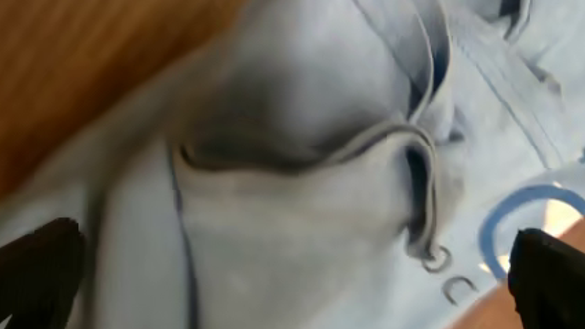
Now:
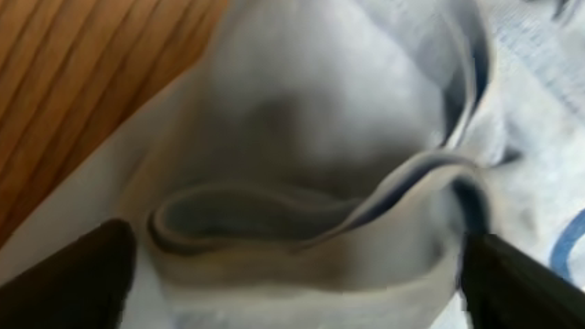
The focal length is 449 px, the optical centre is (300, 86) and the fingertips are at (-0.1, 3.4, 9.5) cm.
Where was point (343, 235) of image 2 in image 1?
[321, 171]
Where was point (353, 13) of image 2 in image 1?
[351, 13]
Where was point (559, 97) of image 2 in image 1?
[499, 98]
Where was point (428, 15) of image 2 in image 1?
[408, 22]
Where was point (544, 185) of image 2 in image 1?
[478, 164]
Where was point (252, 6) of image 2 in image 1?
out of view
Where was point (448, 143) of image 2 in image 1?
[409, 121]
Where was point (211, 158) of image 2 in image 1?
[225, 110]
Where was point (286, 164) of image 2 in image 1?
[284, 120]
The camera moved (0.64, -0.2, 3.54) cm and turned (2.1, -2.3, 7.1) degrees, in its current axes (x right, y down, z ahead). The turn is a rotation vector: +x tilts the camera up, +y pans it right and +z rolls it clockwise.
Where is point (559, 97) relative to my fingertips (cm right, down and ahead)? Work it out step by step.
Same point in image 1: (499, 98)
Lens distortion: small
Corrected for the turn = (499, 98) rotated by (-2.1, 2.3, -7.1) degrees = (522, 89)
Parallax in x = 522 − 559 = -37 px
Pixels from centre = 522 − 300 = 222 px
Depth = (focal length × move right − pixels from centre × move ahead) / parallax = (449 × 0.64 − 222 × 3.54) / (-37) = (287.36 − 785.88) / (-37) = -498.52 / (-37) = 13.5 cm
Right of the camera = (x − centre x) × depth / focal length = (559 − 300) × 13.5 / 449 = 7.8 cm
Down from the camera = (y − centre y) × depth / focal length = (97 − 86) × 13.5 / 449 = 0.3 cm
Offset = (right, down, depth) − fingertips = (7.8, 0.3, 13.5) − (-0.1, 3.4, 9.5) = (7.9, -3.1, 4.0) cm
Between the fingers? no
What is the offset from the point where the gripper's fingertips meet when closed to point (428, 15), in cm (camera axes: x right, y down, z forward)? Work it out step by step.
Same point in image 1: (408, 22)
Lens distortion: small
Corrected for the turn = (408, 22) rotated by (-2.1, 2.3, -7.1) degrees = (419, 24)
Parallax in x = 419 − 428 = -9 px, too small to triangulate
Depth by eye ≈ 12.3 cm
Right of the camera = (x − centre x) × depth / focal length = (428 − 300) × 12.3 / 449 = 3.5 cm
Down from the camera = (y − centre y) × depth / focal length = (15 − 86) × 12.3 / 449 = -1.9 cm
Offset = (right, down, depth) − fingertips = (3.5, -1.9, 12.3) − (-0.1, 3.4, 9.5) = (3.6, -5.3, 2.8) cm
Between the fingers? no
